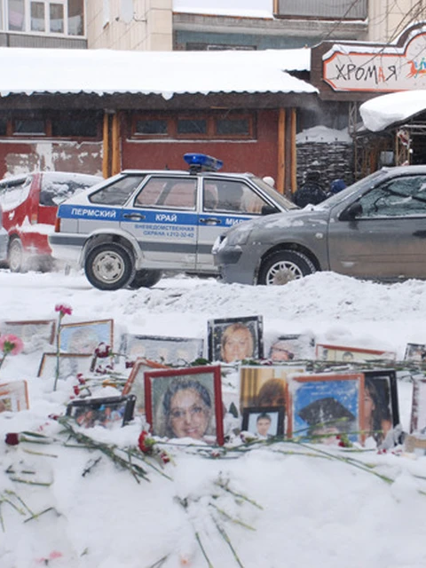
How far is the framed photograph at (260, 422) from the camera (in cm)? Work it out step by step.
Edges: (241, 422), (284, 422)
Actual span: about 16.4 cm
Span in pixels = 284 - 241 = 43 px
Focal length: about 830 px
Distance = focal length * actual span / span in pixels = 830 * 16.4 / 43 = 316.6 cm
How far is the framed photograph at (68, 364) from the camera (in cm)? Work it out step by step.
Edges: (39, 365), (91, 366)
Actual span: about 24.6 cm
Span in pixels = sqrt((91 - 39)^2 + (366 - 365)^2) = 52 px
Distance = focal length * actual span / span in pixels = 830 * 24.6 / 52 = 392.7 cm
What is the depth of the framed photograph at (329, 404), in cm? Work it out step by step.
Edges: (287, 408), (362, 408)
Actual span: about 28.6 cm
Span in pixels = 362 - 287 = 75 px
Distance = focal length * actual span / span in pixels = 830 * 28.6 / 75 = 316.5 cm
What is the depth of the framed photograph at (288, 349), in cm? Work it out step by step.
Edges: (268, 348), (315, 346)
Actual span: about 25.0 cm
Span in pixels = sqrt((315 - 268)^2 + (348 - 346)^2) = 47 px
Distance = focal length * actual span / span in pixels = 830 * 25.0 / 47 = 441.5 cm
